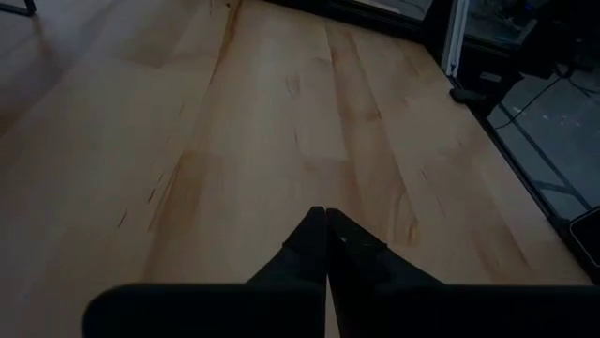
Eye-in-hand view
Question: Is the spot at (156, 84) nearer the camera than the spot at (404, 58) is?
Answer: yes

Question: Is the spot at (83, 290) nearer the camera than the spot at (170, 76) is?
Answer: yes

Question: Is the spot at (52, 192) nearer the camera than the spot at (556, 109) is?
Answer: yes

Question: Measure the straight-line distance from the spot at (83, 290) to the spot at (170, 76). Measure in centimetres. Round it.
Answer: 20

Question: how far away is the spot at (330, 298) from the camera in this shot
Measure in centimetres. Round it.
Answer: 17

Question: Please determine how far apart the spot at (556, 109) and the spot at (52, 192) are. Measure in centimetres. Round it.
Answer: 383

